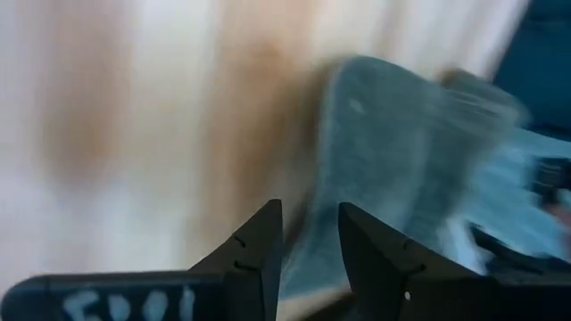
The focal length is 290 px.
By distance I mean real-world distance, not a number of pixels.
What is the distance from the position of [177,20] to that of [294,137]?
0.07 m

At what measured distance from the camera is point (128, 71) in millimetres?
85

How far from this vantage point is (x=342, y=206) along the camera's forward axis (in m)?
0.10

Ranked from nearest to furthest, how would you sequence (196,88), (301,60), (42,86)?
(42,86) < (196,88) < (301,60)

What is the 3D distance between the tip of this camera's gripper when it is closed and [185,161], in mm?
53

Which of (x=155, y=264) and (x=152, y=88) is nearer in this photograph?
(x=152, y=88)

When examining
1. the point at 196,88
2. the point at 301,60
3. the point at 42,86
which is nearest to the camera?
the point at 42,86

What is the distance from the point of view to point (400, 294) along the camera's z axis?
0.06 m

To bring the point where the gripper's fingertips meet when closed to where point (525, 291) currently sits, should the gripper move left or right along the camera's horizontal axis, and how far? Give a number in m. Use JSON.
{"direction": "right", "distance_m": 0.021}

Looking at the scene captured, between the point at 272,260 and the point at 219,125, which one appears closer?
the point at 272,260

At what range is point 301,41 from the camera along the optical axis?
118 millimetres

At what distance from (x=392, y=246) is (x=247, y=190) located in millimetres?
80

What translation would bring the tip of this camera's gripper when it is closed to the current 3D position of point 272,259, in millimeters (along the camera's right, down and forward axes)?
(-14, 6, -33)

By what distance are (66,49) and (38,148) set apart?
0.03m

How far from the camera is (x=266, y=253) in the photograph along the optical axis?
68mm

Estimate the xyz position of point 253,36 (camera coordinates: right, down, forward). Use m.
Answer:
(-0.012, -0.046, 0.104)

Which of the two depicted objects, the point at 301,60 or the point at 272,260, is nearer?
the point at 272,260

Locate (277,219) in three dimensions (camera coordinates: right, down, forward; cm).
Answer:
(-0.3, 1.7, 8.8)

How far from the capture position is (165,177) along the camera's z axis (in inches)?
4.24

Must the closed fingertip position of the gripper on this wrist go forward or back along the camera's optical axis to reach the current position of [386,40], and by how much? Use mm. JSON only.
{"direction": "forward", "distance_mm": 42}

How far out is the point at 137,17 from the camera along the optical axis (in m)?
0.08

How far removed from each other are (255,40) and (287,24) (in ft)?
0.05

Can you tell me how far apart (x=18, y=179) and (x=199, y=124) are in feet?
0.18

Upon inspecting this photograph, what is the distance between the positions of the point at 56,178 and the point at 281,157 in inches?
3.43

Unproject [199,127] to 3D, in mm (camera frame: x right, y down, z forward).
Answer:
(-33, -13, 107)

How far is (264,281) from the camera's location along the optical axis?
0.07m

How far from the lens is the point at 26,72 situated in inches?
2.79
